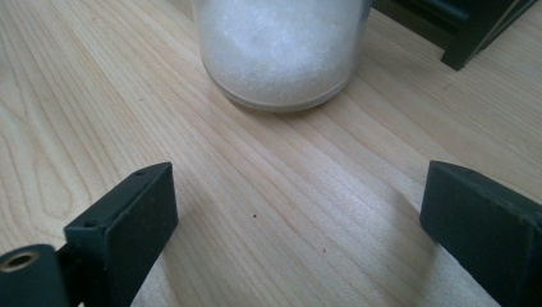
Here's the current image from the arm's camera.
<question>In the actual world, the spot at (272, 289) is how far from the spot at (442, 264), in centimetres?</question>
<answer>6.8 cm</answer>
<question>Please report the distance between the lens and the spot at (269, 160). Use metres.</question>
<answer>0.133 m</answer>
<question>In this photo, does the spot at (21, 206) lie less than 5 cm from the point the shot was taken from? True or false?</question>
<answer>false</answer>
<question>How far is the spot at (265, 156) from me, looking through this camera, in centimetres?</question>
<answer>13.4 cm</answer>
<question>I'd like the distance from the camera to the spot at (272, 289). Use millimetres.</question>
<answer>106 mm</answer>
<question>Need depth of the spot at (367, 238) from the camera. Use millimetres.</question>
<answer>115 mm</answer>
